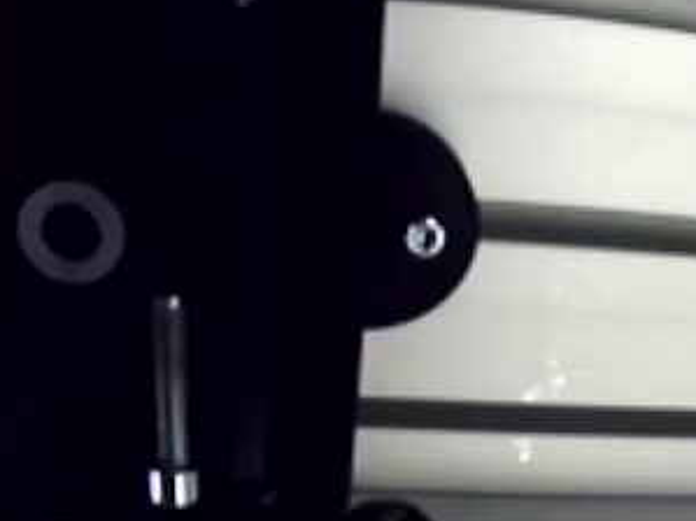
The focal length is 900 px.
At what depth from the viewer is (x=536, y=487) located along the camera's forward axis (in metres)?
0.218

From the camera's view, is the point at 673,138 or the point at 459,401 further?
the point at 459,401

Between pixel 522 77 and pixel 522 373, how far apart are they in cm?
6.9

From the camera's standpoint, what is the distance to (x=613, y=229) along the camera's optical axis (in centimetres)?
19.0

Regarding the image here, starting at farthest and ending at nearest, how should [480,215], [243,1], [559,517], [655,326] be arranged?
[559,517] → [655,326] → [480,215] → [243,1]

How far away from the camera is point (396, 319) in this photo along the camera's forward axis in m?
0.185

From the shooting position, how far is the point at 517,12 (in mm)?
169

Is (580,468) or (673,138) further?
(580,468)

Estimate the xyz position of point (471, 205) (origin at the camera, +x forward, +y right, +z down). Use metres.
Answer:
(0.176, 0.024, -0.011)

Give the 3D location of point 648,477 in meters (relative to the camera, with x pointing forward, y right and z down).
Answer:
(0.218, 0.079, 0.055)

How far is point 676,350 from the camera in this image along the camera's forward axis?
20.1 centimetres

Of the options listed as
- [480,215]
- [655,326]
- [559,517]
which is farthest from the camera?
[559,517]

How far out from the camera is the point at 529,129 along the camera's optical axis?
0.178 metres

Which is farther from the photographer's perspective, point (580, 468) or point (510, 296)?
point (580, 468)

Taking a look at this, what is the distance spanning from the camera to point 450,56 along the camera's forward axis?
6.79 inches

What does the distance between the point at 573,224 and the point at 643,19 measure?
0.047 meters

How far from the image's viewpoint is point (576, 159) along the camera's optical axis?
18.1cm

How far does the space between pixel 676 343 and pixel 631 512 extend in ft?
0.167

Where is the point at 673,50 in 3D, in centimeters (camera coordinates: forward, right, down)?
(17.1, 6.7, -4.4)

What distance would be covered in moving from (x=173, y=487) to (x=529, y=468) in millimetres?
88

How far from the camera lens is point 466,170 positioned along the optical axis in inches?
7.18

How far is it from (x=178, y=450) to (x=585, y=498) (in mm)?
105
